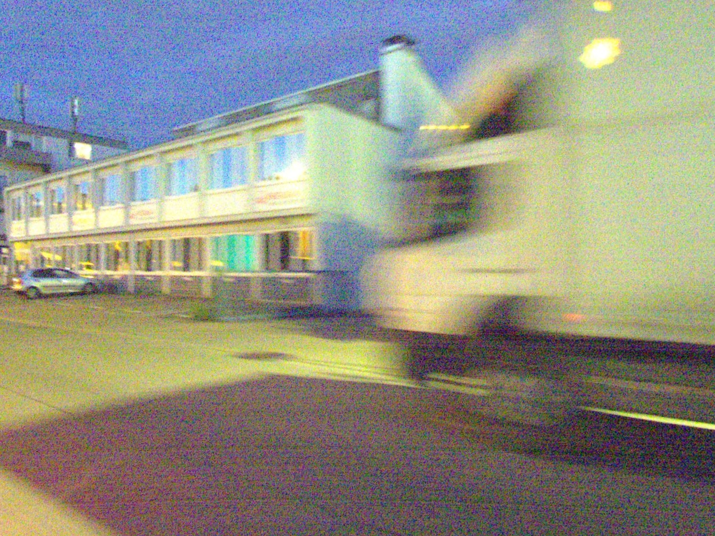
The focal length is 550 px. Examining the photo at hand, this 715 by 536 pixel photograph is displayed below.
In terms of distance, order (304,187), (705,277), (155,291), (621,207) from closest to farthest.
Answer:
(705,277) < (621,207) < (304,187) < (155,291)

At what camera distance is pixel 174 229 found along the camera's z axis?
23.3 meters

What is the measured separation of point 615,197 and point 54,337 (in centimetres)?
1414

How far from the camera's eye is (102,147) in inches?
1891

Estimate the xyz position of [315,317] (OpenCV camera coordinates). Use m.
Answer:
(-1.44, 1.61, 18.25)

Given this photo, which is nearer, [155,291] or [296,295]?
[296,295]

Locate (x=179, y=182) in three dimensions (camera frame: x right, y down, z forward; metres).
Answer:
(-8.40, -3.89, 24.90)

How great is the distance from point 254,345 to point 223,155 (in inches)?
462

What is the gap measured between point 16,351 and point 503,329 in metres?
10.4

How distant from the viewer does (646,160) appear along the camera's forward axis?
4180 millimetres

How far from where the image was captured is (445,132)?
17.9 ft

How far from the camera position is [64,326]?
16.8 metres

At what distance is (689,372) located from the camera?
4108 millimetres

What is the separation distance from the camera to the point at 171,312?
19.6m

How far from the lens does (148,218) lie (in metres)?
24.7

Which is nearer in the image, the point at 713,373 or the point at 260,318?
the point at 713,373

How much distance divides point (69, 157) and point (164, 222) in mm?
29427

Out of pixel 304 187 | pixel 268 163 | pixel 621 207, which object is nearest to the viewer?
pixel 621 207

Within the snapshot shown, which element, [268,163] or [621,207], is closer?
[621,207]

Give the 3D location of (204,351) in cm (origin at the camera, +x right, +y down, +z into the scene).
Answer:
(-330, 173, 1150)

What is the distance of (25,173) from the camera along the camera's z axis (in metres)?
42.4

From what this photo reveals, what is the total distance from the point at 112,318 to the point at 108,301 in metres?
7.97

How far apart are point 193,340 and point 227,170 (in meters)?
15.1
